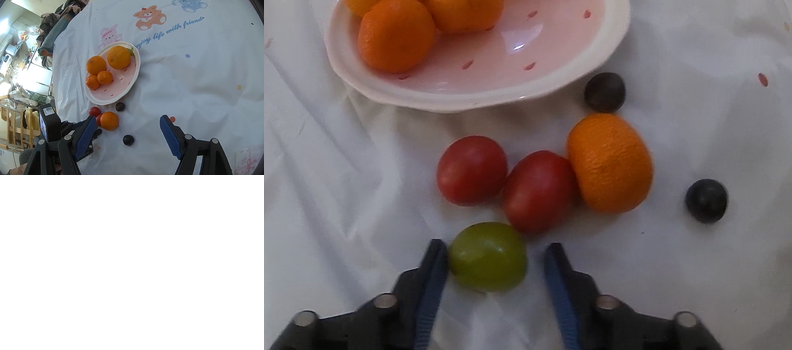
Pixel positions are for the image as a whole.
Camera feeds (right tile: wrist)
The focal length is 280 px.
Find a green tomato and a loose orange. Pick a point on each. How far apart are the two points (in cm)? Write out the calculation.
Green tomato: at (488, 257), depth ≈ 10.5 cm
Loose orange: at (609, 169), depth ≈ 10.3 cm
Difference across the image ≈ 5.9 cm
Depth difference = 10.5 - 10.3 = 0.2 cm
Straight-line distance = √(difference across the image² + depth difference²) = √(5.9² + 0.2²) = 5.9 cm
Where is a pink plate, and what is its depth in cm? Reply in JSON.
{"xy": [566, 38], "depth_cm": 14.9}
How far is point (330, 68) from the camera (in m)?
0.148
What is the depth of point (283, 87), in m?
0.145
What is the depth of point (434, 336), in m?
0.112
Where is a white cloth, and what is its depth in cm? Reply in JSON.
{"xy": [266, 169], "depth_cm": 12.7}
